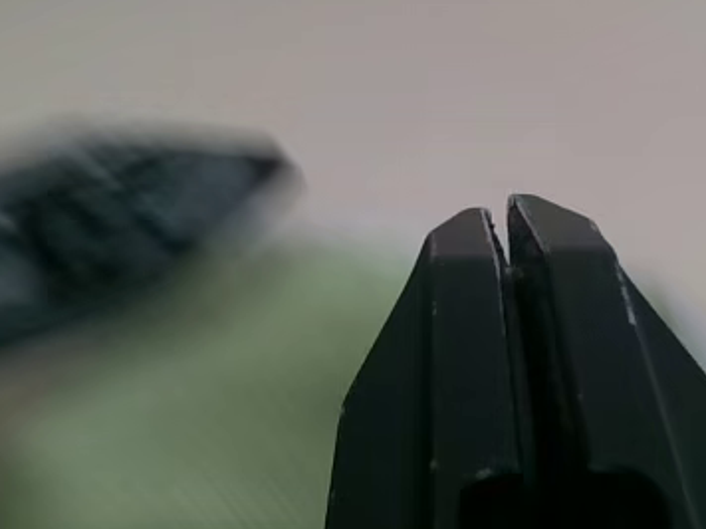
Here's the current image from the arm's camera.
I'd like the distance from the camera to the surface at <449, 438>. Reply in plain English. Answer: About 2.4 inches.
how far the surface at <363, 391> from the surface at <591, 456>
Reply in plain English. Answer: 0.8 inches
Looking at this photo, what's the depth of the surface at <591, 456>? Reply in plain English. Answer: The camera is 2.3 inches from the surface at <591, 456>.
